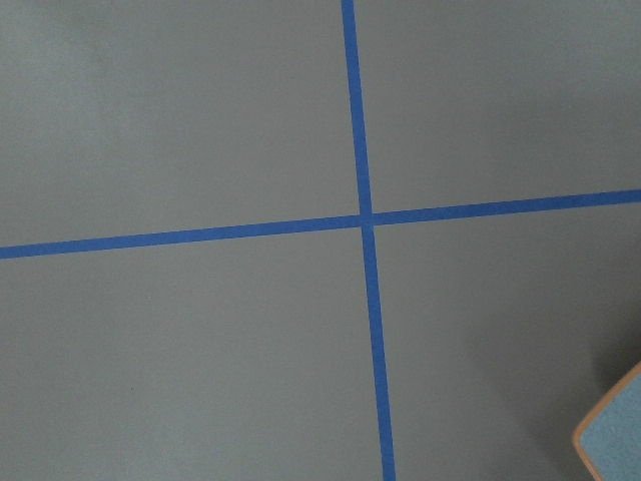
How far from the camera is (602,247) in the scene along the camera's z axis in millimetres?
366

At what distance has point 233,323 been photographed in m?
0.388

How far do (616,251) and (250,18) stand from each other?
1.161 ft

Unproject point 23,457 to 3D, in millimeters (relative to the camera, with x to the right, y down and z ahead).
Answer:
(-257, 186, 399)

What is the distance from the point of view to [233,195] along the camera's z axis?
15.41 inches

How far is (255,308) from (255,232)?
0.063 meters

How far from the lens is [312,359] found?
382 mm

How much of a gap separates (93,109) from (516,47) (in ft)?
1.180

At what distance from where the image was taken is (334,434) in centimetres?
37.8

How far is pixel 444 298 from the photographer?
1.231ft

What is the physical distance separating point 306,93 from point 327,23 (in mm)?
61

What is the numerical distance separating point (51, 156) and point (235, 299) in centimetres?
20.5

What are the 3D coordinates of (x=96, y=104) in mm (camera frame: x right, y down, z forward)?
(-195, -120, 404)

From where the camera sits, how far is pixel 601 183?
36.8cm

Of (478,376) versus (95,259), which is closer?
(478,376)

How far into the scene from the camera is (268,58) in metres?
0.393

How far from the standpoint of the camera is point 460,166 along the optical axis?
1.238ft

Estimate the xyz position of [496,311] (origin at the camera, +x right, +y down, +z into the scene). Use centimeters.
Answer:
(14.0, 5.5, 37.1)

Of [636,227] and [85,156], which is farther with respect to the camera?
[85,156]

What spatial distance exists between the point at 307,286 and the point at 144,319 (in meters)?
0.142
